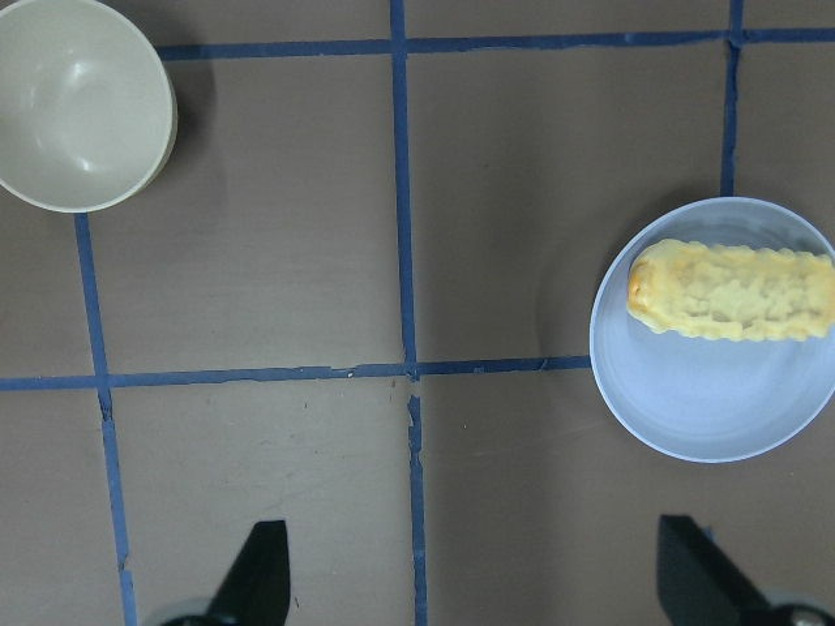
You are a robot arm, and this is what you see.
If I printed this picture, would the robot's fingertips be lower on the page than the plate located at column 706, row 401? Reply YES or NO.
YES.
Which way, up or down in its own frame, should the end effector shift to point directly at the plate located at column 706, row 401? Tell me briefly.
It's down.
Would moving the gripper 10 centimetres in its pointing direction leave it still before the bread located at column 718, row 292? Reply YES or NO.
YES
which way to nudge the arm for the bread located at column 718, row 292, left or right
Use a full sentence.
From the hand's current position, the bread located at column 718, row 292 is to the right.
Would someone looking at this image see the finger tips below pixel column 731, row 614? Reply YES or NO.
NO.
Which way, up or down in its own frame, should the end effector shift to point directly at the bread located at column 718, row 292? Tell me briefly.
The gripper should go up.
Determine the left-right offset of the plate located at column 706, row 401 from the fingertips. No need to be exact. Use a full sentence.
The TCP must translate sideways to align with the plate located at column 706, row 401, by 21 centimetres to the right.
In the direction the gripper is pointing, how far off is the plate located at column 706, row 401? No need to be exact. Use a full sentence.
Projected onto the approach axis, the distance from the fingertips to the plate located at column 706, row 401 comes to 32 centimetres.
